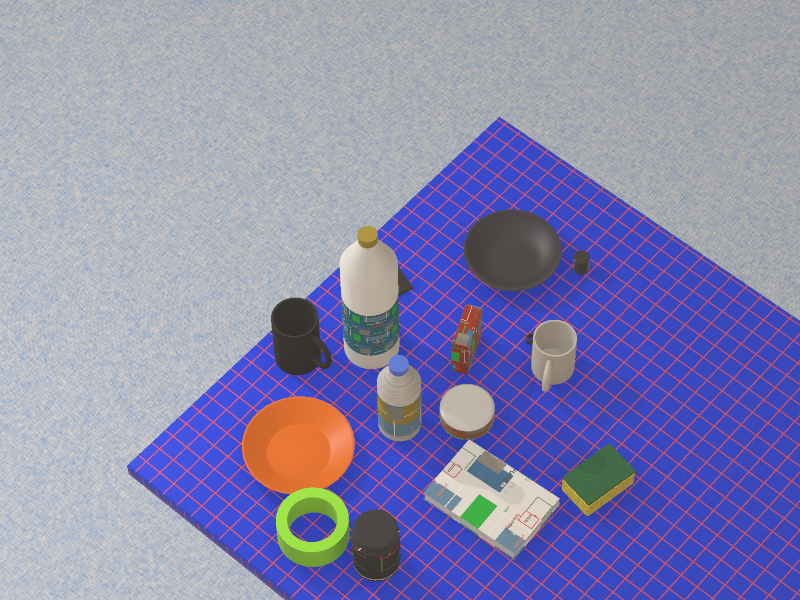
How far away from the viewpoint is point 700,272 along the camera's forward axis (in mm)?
3966

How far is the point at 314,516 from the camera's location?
3729 mm

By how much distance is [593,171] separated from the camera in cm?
507.8

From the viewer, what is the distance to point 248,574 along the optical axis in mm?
4577

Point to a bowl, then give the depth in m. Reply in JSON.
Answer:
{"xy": [512, 250], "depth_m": 3.988}

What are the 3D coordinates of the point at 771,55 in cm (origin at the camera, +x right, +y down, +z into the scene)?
(79.4, -52.2, 524.0)

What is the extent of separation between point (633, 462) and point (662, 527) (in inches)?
4.69

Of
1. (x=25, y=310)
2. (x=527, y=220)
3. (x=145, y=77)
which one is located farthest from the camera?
(x=145, y=77)

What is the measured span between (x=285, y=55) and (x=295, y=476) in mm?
1691

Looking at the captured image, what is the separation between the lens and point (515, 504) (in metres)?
3.713

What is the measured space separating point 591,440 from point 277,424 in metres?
0.487

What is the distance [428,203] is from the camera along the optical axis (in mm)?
4046

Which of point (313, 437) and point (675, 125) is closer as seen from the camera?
point (313, 437)

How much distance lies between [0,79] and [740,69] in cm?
157.6

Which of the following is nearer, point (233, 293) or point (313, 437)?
point (313, 437)

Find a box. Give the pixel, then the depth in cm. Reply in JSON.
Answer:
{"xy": [466, 339], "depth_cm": 380.3}

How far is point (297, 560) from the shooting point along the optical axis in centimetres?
367.6

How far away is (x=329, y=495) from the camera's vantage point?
369.4cm

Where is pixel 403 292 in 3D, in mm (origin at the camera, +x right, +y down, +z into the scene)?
(6, -12, 3947)
